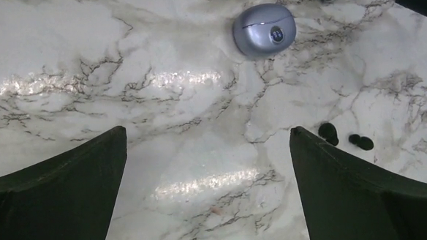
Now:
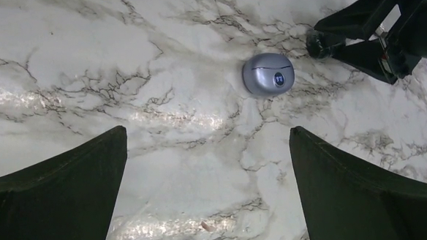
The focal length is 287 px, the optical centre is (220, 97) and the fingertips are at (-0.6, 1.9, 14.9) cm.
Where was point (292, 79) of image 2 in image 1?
[293, 31]
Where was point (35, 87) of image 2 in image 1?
out of view
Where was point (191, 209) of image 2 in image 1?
[197, 196]
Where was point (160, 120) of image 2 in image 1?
[143, 107]
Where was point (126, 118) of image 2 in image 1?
[102, 112]
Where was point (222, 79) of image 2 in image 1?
[209, 46]
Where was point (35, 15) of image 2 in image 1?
out of view
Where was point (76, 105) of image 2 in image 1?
[40, 109]
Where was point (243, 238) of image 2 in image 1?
[259, 215]
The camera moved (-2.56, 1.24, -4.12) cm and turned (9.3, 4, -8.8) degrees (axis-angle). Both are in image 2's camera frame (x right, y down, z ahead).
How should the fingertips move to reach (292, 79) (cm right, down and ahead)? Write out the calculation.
Match in image 1: (293, 31)
Lens distortion: small
With the camera's turn undone = (293, 31) rotated by (-9.3, -4, 8.8) degrees = (276, 89)
Disparity in x = 276 − 292 = -16 px
Pixels from centre = 276 − 220 = 56 px
Depth = (focal length × move right − pixels from centre × move ahead) / disparity = (287 × (-2.56) − 56 × (-4.12)) / (-16) = (-734.72 − (-230.72)) / (-16) = -504 / (-16) = 31.5 cm
Right of the camera = (x − centre x) × depth / focal length = (292 − 220) × 31.5 / 287 = 7.9 cm
Down from the camera = (y − centre y) × depth / focal length = (79 − 97) × 31.5 / 287 = -2.0 cm
Offset = (right, down, depth) − fingertips = (7.9, -2.0, 31.5) − (-0.6, 1.9, 14.9) = (8.5, -3.9, 16.6) cm
Between the fingers? no
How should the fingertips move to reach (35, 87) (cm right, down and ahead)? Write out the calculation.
Match in image 1: out of view, so can't triangulate
Depth by eye ≈ 21.5 cm
Right of the camera ≈ -14.0 cm
Down from the camera ≈ -0.8 cm
Offset = (right, down, depth) − fingertips = (-14.0, -0.8, 21.5) − (-0.6, 1.9, 14.9) = (-13.4, -2.7, 6.6) cm
Between the fingers? no
